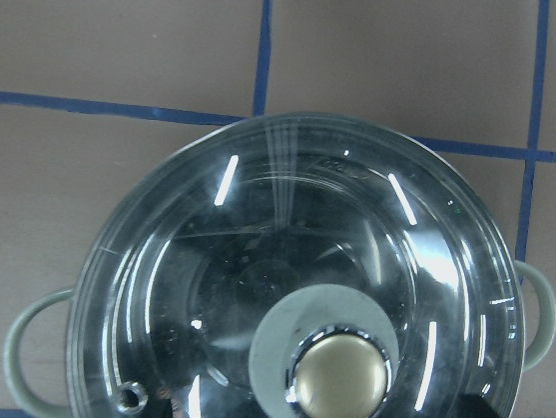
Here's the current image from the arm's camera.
Required end-effector translation to the knob @ (341, 375)? Use inches. No need to be exact. -> Right: 1 inch, then up: 0 inches, then forward: 1 inch.
